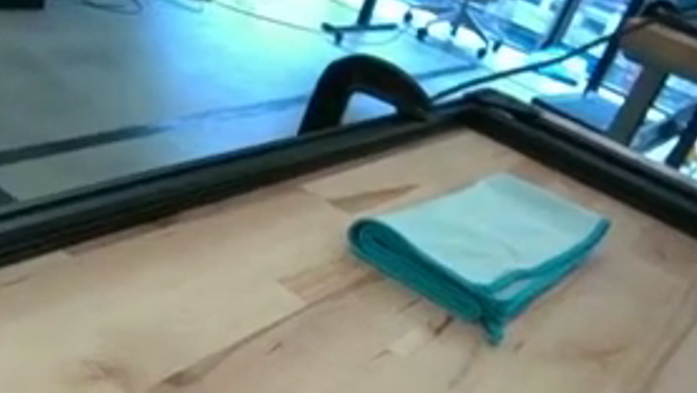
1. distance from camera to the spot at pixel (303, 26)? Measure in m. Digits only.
4.569
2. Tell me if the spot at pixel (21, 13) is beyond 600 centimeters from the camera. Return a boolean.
False
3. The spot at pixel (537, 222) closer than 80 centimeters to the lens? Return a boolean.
True
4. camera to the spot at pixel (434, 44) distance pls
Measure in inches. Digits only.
194.5
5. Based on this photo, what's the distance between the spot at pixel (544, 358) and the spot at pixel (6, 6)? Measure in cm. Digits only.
331.4
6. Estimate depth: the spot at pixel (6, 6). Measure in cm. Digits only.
327.0
